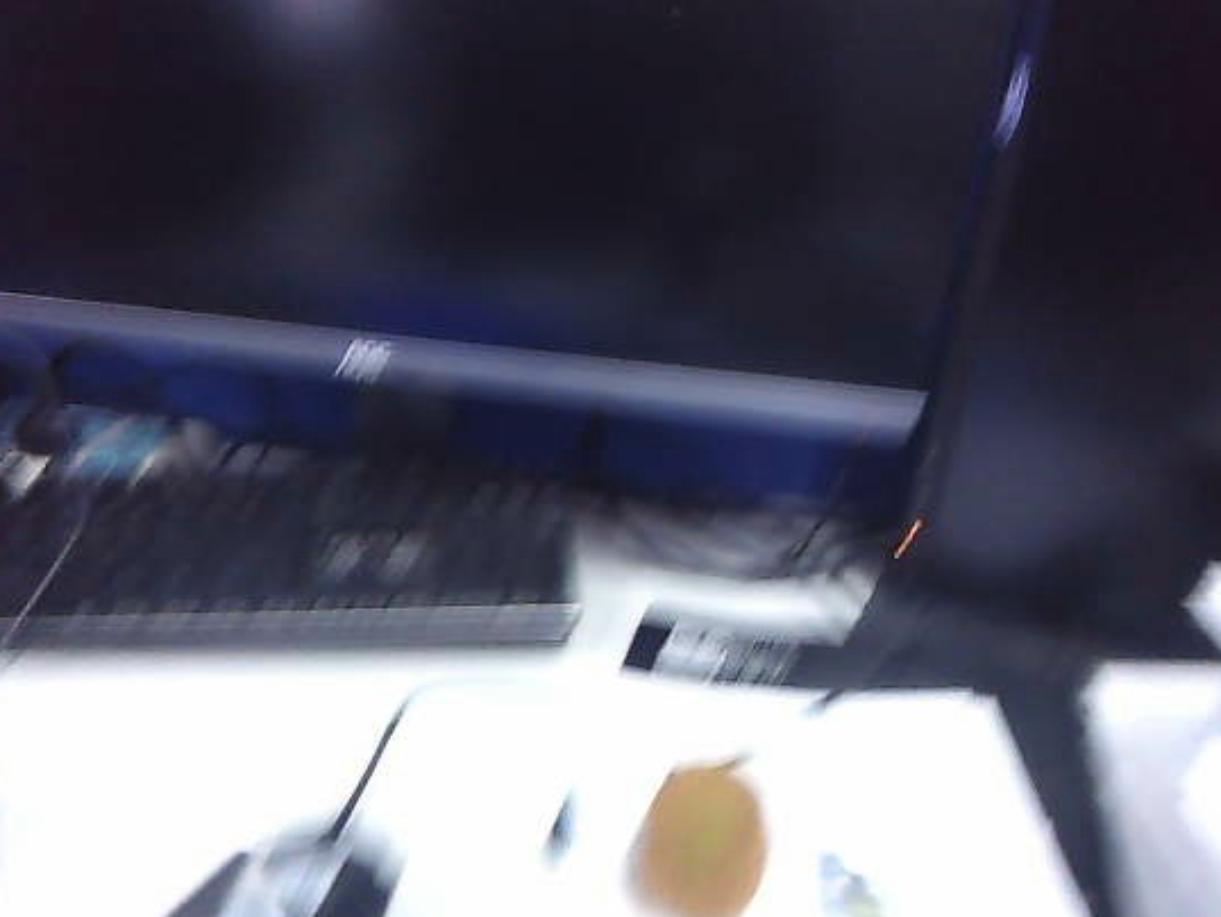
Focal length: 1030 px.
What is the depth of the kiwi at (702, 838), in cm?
39.6
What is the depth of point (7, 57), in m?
0.48
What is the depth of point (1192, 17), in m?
0.41
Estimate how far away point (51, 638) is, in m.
0.52
